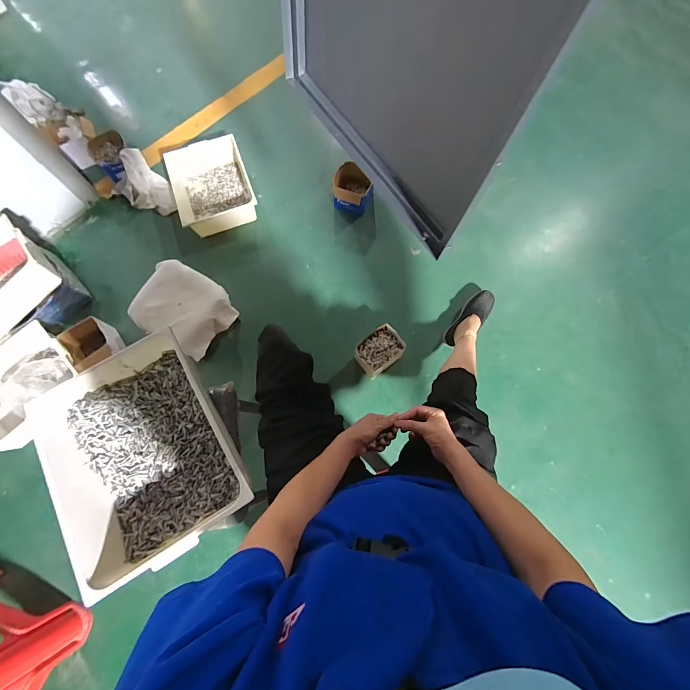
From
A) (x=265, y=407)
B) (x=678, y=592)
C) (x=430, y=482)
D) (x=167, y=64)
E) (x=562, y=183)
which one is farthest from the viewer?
(x=167, y=64)

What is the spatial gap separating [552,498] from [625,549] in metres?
0.241

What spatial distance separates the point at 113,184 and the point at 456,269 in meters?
1.429

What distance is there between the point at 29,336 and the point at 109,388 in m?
0.772

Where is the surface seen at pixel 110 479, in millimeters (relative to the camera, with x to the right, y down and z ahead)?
(-445, 255, 629)

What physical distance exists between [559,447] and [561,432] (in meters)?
0.050

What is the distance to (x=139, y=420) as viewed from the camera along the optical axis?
0.665 m

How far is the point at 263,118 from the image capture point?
4.787 feet

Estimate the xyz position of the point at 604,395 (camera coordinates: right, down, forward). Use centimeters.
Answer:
(87.0, 17.0, 110.9)

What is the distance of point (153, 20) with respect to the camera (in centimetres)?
173.7

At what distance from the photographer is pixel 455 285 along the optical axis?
124.5 centimetres

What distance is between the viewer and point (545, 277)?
1.271m

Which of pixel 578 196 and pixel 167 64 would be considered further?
pixel 167 64

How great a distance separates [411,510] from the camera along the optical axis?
401 mm

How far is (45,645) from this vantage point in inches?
33.82

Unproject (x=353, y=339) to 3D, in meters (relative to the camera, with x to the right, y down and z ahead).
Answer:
(0.030, -0.020, 1.167)

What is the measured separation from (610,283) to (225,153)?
1.588 meters

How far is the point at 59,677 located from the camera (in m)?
0.928

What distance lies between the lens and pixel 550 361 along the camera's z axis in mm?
1144

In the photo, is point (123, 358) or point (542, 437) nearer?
point (123, 358)

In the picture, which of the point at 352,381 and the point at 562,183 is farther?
the point at 562,183

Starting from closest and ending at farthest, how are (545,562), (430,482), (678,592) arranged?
(545,562)
(430,482)
(678,592)

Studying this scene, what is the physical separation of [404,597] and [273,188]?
4.709 ft
